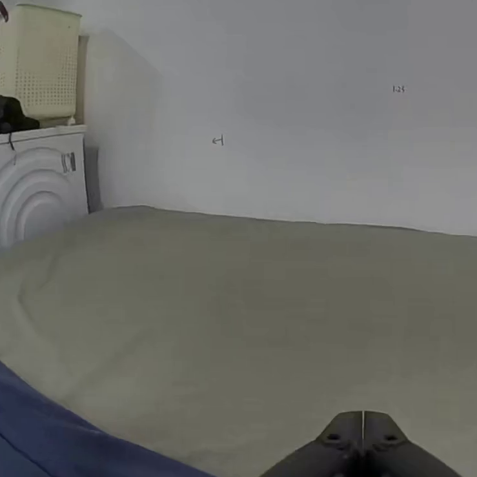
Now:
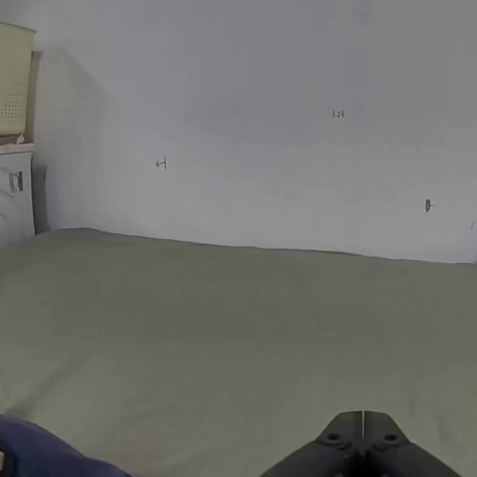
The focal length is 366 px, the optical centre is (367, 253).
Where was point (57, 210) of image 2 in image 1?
[112, 189]
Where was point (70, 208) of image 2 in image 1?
[125, 186]
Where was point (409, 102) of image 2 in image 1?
[468, 77]
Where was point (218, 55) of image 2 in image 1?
[272, 32]
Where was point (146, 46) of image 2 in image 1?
[196, 25]
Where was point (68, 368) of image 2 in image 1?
[133, 344]
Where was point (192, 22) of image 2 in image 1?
[243, 1]
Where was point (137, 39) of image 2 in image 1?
[187, 18]
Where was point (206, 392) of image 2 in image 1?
[282, 366]
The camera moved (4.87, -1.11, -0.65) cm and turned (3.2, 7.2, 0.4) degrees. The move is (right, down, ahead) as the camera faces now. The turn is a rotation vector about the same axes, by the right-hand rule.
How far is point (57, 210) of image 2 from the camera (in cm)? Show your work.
Match in image 1: (112, 189)
Lens distortion: too large to triangulate
Depth by eye ≈ 119.7 cm
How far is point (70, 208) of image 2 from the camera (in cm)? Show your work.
Match in image 1: (125, 186)
Lens distortion: too large to triangulate
Depth by eye ≈ 119.8 cm
